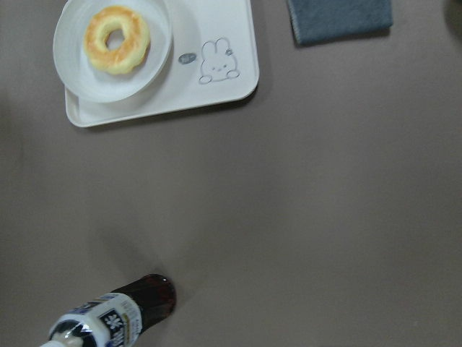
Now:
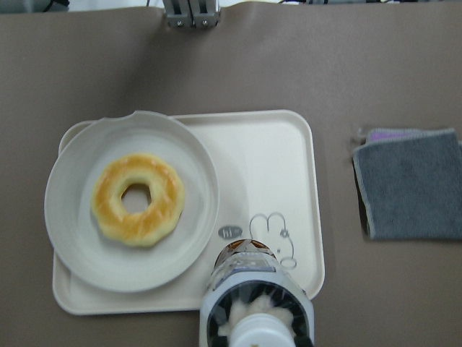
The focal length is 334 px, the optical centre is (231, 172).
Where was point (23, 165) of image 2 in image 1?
[42, 37]
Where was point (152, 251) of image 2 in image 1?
[131, 79]
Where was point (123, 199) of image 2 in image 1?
[106, 42]
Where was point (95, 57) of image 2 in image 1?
out of view
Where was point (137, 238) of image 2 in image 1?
[115, 65]
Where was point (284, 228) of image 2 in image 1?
[228, 48]
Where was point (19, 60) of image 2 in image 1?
out of view
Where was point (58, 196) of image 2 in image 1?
[63, 49]
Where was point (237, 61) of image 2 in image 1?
out of view
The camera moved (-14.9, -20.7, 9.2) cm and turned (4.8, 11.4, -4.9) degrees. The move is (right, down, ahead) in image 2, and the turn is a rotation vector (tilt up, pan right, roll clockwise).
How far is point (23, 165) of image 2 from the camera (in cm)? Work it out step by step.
In image 1: (42, 37)
Lens distortion: small
Without the rotation = (42, 37) rotated by (-4.8, -11.4, 4.9) degrees = (-36, 32)
Disparity in y = 32 - 165 = -133 px
Pixels from centre = 32 - 172 = -140 px
Depth = (focal length * move down - pixels from centre * move ahead) / disparity = (334 * (-20.7) - (-140) * 9.2) / (-133) = (-6913.8 - (-1288)) / (-133) = -5625.8 / (-133) = 42.3 cm
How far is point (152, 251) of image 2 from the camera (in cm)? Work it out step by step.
In image 1: (131, 79)
Lens distortion: small
Without the rotation = (131, 79) rotated by (-4.8, -11.4, 4.9) degrees = (64, 91)
Disparity in y = 91 - 251 = -160 px
Pixels from centre = 91 - 172 = -81 px
Depth = (focal length * move down - pixels from centre * move ahead) / disparity = (334 * (-20.7) - (-81) * 9.2) / (-160) = (-6913.8 - (-745.2)) / (-160) = -6168.6 / (-160) = 38.6 cm
